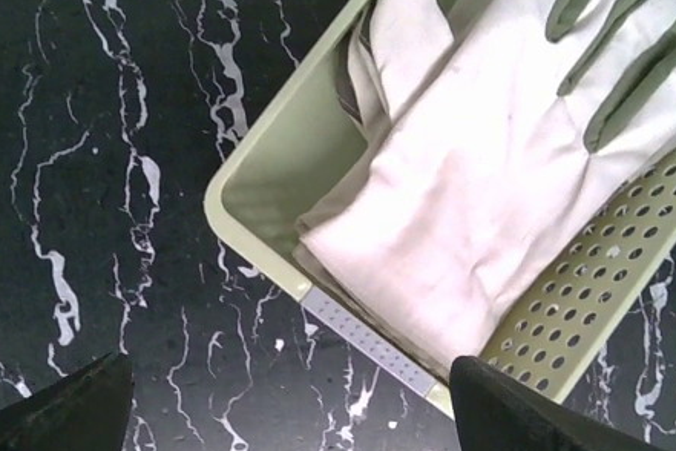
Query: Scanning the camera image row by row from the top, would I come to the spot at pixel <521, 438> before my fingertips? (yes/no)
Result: no
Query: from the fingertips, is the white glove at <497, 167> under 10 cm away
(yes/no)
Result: no
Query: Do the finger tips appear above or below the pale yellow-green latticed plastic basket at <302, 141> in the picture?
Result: below
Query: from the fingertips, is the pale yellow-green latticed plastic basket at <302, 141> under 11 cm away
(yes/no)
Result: no
